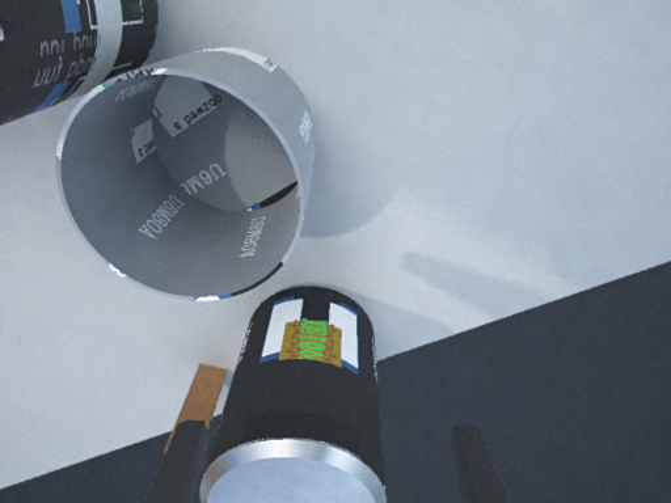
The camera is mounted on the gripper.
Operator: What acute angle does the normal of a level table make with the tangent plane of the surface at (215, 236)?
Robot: about 1 degree
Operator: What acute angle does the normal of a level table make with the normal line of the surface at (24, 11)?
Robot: about 90 degrees
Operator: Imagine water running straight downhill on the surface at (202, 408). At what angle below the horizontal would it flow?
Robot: about 90 degrees
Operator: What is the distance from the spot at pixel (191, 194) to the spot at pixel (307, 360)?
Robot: about 101 millimetres
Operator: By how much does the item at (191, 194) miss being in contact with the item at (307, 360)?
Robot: about 45 millimetres
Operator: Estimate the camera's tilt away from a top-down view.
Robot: about 29 degrees
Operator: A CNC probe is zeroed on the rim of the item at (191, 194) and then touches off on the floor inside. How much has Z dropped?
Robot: about 76 millimetres
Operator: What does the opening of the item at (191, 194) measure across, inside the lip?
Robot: about 78 millimetres
